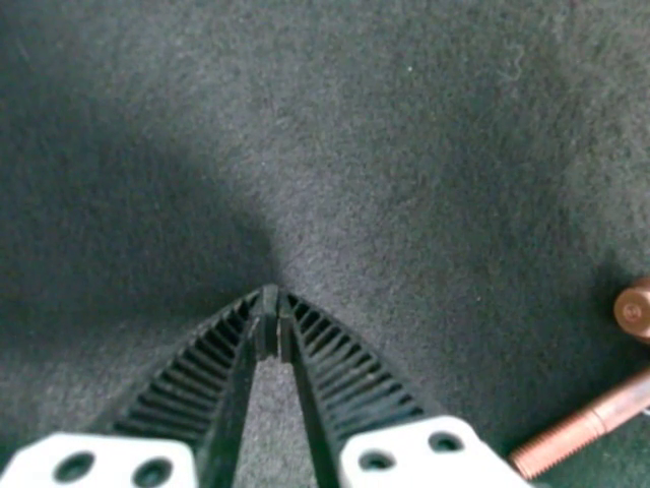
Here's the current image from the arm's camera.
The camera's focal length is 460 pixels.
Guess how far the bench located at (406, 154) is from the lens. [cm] 15.4 cm, roughly.
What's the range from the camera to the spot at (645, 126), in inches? 6.3 in.
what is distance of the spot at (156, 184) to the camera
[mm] I'd estimate 141 mm.
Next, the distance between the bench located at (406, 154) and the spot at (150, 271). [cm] I'd say 9.0 cm.
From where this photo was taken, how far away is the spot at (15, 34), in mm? 129 mm from the camera.
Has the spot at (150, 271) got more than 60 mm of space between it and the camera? Yes.
